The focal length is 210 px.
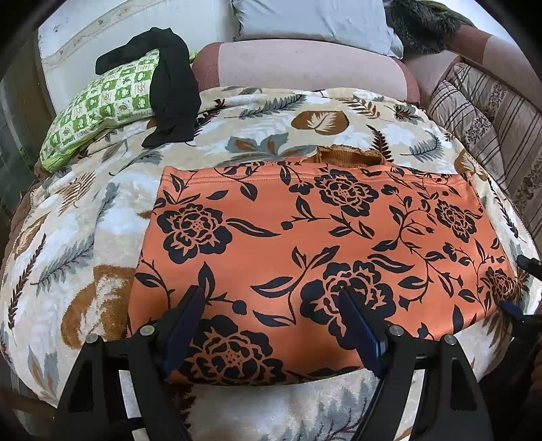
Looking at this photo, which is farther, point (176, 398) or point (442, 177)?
point (442, 177)

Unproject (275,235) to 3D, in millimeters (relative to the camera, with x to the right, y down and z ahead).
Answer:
(5, 3, 188)

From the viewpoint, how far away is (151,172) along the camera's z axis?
0.890 ft

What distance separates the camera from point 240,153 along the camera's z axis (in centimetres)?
32.3

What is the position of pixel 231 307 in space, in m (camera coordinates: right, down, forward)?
(-0.029, 0.056, 0.146)

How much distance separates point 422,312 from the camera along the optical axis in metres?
0.128

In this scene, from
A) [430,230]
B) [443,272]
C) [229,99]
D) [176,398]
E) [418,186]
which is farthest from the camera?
[229,99]

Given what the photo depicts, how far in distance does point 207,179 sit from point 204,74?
0.470 m

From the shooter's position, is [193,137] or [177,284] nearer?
[177,284]

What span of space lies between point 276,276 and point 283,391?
0.306 ft

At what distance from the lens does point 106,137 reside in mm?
375

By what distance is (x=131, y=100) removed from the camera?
0.337 m

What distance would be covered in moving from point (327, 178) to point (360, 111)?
377 mm

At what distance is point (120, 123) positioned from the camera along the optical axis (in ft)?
1.204

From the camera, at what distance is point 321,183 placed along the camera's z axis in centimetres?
23.5

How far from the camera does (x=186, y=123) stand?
0.377 m

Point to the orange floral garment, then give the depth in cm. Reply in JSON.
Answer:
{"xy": [315, 251], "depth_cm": 17.6}

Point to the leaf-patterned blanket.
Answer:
(78,237)

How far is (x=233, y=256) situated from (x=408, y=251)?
16.3 centimetres
